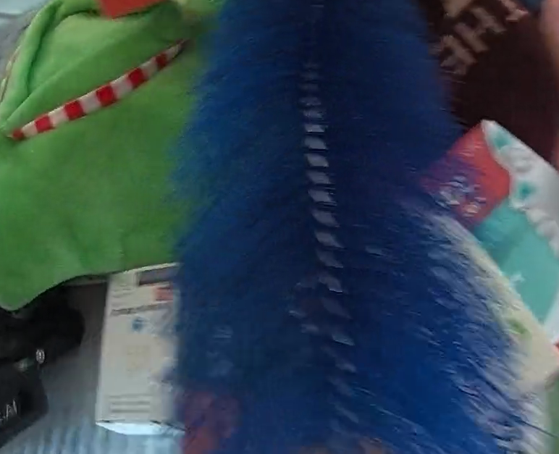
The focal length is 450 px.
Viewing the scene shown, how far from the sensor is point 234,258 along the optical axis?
9.2 centimetres

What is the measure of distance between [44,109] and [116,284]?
0.07 metres

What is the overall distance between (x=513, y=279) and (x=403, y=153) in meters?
0.06

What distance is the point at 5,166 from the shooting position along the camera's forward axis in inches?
5.69

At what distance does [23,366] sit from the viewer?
0.417 feet

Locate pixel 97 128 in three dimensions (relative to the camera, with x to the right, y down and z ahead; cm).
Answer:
(-6.3, -3.8, 14.7)

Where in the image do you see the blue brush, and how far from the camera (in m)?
[321, 253], 0.090 m

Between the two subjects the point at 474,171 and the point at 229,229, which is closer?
the point at 229,229

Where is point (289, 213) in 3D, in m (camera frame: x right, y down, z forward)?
(0.002, -0.003, 0.094)

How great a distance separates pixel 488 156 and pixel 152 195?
12.0 cm

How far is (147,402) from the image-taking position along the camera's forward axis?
0.14 meters

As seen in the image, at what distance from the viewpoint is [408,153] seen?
3.97 inches

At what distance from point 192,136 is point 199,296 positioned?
0.04 metres

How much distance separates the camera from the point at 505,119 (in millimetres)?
162

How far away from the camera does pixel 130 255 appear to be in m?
0.16

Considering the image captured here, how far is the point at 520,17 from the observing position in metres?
0.15

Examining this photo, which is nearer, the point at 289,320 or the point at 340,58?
the point at 289,320
